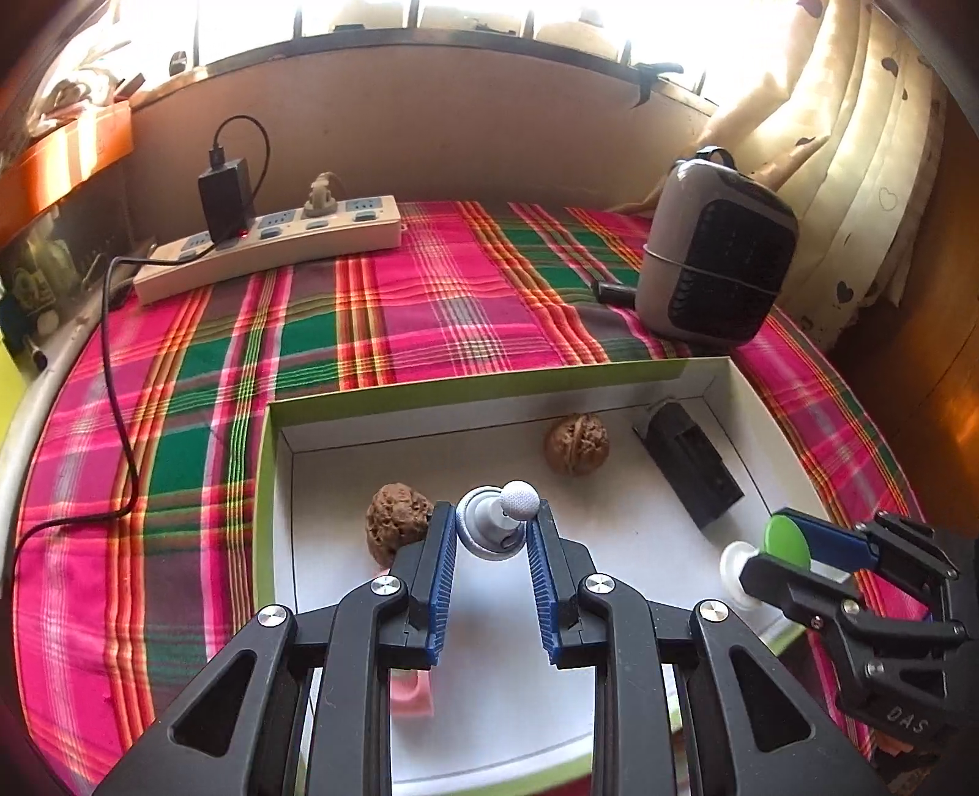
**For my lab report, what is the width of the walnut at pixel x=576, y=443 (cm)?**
2.7 cm

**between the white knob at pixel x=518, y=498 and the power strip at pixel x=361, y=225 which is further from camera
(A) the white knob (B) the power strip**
B

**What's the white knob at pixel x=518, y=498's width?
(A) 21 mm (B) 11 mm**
B

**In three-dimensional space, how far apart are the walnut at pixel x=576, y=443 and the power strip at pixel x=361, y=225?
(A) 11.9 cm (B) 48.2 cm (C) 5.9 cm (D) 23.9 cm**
D

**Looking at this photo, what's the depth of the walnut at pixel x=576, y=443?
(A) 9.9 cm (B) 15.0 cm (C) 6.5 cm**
B

